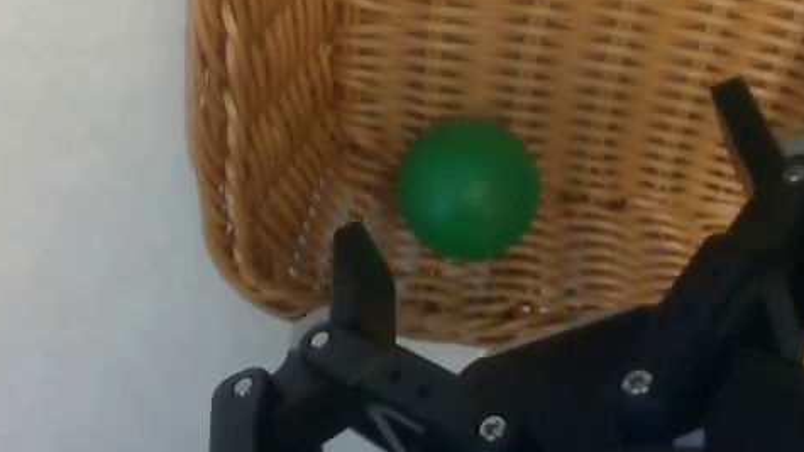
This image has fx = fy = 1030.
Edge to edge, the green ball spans 4 centimeters.
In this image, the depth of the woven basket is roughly 28 centimeters.
